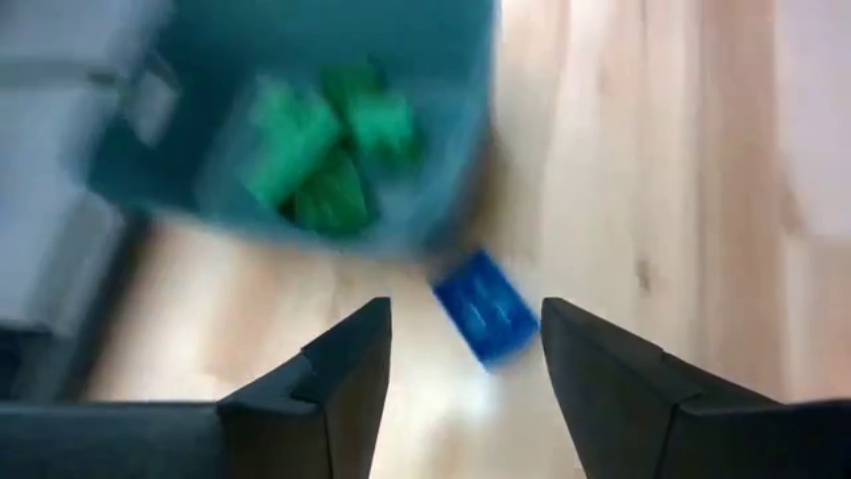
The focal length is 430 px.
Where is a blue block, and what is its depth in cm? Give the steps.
Location: (486, 309)
Opposite edges: (456, 268), (516, 351)
Size in pixels = sqrt((516 - 456)^2 + (351 - 268)^2) = 102 px
Real size ≈ 4.9 cm
Depth = focal length * real size / size in pixels = 430 * 4.9 / 102 = 20.7 cm
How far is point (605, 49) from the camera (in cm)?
26.9
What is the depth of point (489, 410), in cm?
21.0
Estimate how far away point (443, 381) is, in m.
0.221
